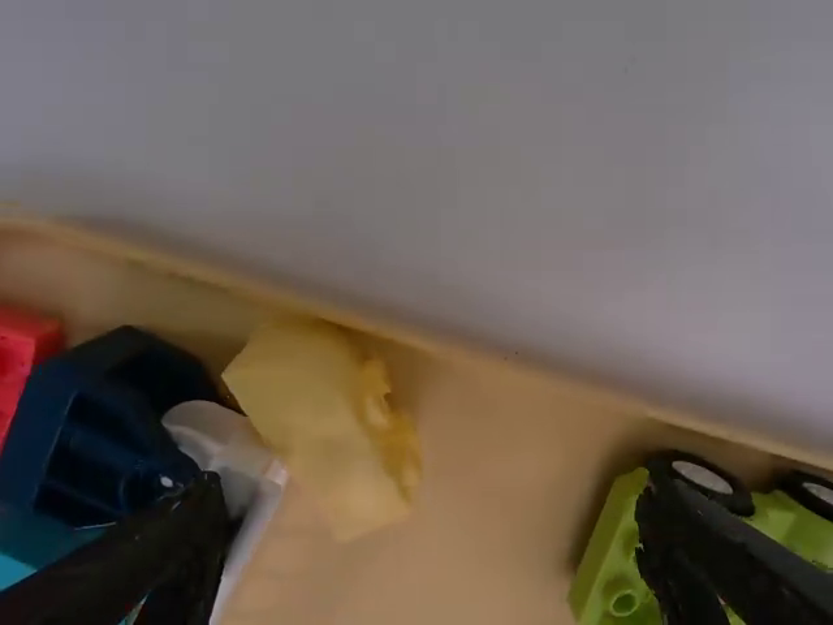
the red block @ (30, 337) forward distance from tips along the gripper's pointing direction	1.3 in.
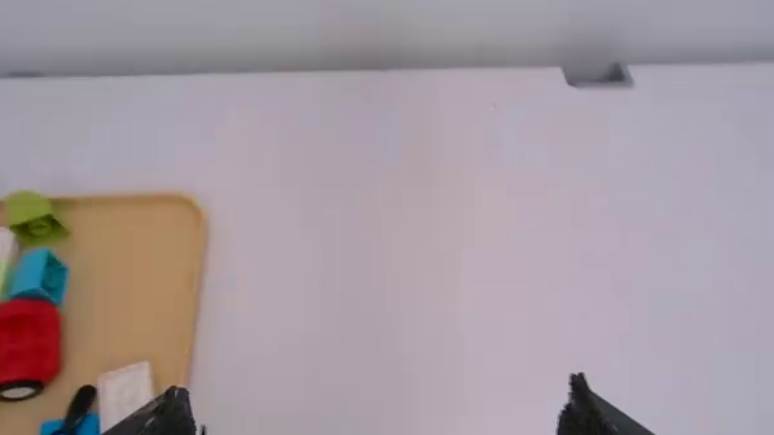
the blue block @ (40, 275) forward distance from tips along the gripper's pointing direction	8.8 in.
